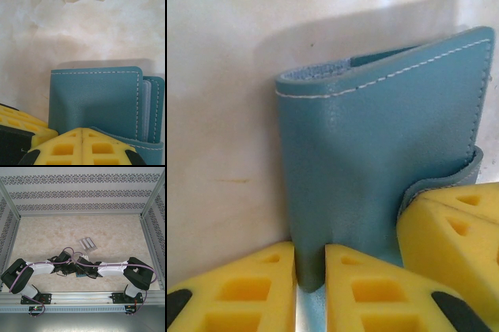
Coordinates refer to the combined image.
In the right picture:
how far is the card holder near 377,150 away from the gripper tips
Estimated at 3.9 cm.
